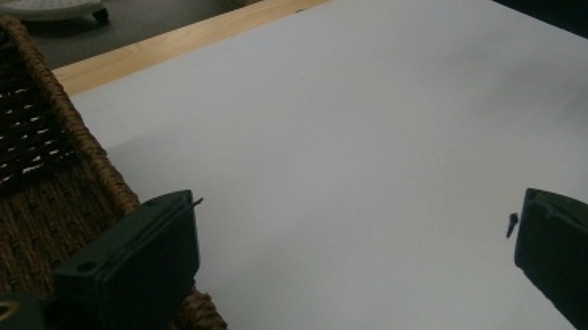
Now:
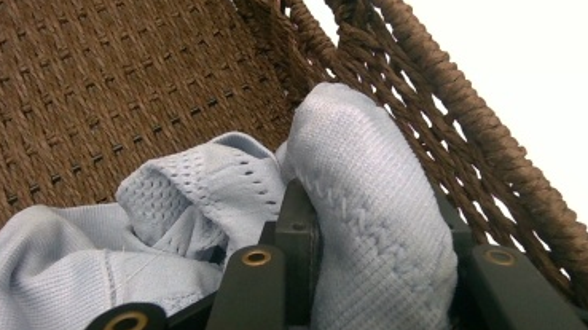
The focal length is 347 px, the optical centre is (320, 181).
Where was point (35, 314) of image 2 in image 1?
out of view
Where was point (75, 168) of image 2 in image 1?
out of view
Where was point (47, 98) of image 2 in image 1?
out of view
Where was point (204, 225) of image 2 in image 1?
out of view
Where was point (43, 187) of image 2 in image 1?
out of view
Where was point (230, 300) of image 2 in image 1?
on the gripper
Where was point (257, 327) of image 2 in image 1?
on the gripper
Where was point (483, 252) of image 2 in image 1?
on the gripper
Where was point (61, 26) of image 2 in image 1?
out of view
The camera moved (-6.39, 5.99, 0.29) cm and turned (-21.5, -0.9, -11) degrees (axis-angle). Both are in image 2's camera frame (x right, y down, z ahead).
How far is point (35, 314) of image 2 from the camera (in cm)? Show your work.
Same point in image 1: out of view, so can't triangulate
Depth: about 11.8 cm
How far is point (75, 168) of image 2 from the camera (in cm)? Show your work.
Same point in image 1: out of view, so can't triangulate
Depth: about 19.6 cm
